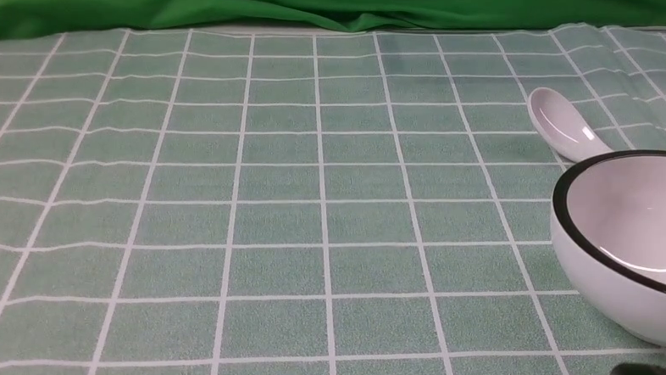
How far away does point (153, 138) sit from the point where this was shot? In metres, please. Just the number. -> 0.473
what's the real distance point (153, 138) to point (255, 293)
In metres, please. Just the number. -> 0.158
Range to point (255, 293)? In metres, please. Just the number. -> 0.356
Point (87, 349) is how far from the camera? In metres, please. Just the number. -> 0.324
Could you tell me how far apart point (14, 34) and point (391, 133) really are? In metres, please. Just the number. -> 0.310
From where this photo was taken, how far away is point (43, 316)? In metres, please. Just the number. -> 0.341
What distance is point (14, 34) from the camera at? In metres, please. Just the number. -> 0.600
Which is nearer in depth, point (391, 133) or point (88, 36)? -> point (391, 133)
